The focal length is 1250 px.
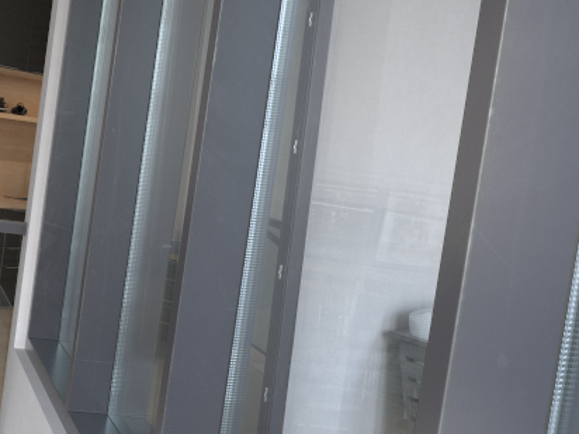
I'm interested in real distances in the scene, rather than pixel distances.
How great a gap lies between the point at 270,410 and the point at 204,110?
63 centimetres

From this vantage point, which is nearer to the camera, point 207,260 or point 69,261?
point 207,260

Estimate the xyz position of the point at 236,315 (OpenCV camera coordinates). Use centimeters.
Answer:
(-11, 20, 255)

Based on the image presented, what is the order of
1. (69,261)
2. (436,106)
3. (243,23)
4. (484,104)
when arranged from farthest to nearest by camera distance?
(69,261) → (243,23) → (436,106) → (484,104)

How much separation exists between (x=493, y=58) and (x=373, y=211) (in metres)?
0.63

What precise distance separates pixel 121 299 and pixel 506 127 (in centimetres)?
253

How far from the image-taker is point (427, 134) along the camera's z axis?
177 centimetres

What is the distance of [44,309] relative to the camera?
16.0ft

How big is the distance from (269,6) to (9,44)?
7.33 meters

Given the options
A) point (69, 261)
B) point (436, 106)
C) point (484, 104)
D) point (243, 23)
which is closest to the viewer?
point (484, 104)

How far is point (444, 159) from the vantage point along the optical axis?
67.3 inches

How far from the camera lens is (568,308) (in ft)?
4.48

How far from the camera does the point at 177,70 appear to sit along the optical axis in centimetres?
339

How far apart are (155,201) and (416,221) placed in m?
1.78

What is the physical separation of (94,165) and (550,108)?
11.1ft

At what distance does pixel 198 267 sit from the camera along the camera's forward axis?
252 cm

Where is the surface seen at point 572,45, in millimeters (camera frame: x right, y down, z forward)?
(292, -178, 1341)

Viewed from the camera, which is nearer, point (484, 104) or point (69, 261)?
point (484, 104)

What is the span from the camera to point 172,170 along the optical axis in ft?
10.8

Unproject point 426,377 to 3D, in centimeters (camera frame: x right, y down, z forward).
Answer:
(15, 17, 138)

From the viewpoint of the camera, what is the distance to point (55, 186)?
4.86 metres

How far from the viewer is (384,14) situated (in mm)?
1988
